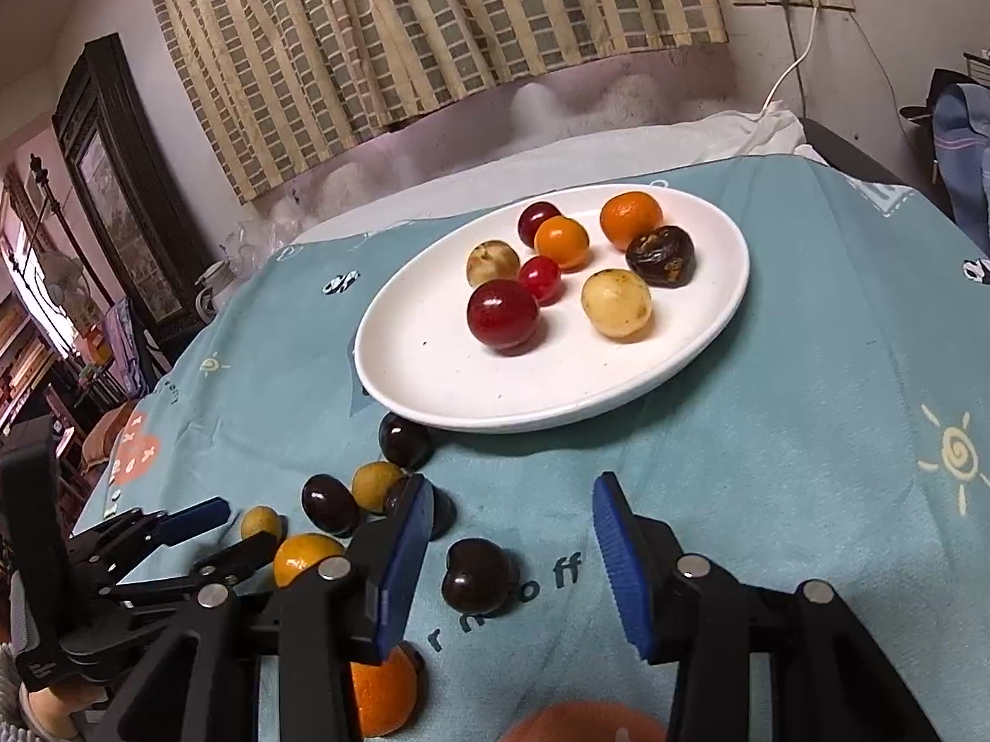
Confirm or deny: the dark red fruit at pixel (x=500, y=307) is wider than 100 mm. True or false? false
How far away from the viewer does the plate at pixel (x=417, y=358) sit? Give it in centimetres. 28.5 cm
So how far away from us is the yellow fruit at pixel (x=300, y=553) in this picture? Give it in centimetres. 16.4 cm
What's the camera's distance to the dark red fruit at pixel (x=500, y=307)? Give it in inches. 9.4 in
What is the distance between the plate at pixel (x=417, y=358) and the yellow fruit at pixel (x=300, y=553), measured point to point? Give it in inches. 6.1 in
